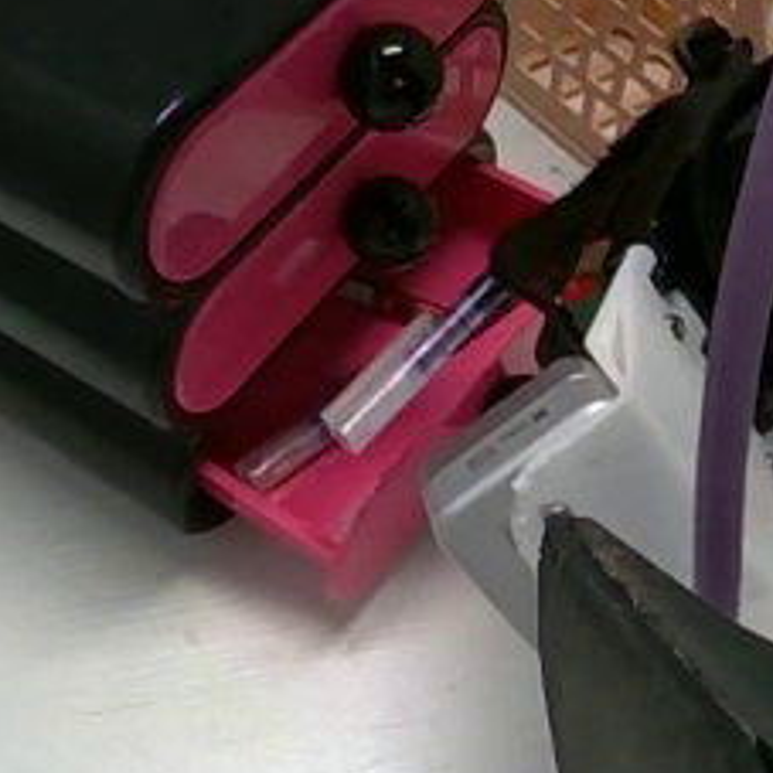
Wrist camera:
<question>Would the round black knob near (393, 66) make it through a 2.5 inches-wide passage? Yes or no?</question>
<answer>Yes.</answer>
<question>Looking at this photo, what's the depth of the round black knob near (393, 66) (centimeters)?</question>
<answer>36.8 centimeters.</answer>
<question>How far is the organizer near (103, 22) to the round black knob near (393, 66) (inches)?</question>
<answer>3.1 inches.</answer>
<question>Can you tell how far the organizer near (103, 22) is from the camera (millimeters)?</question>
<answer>350 millimeters.</answer>
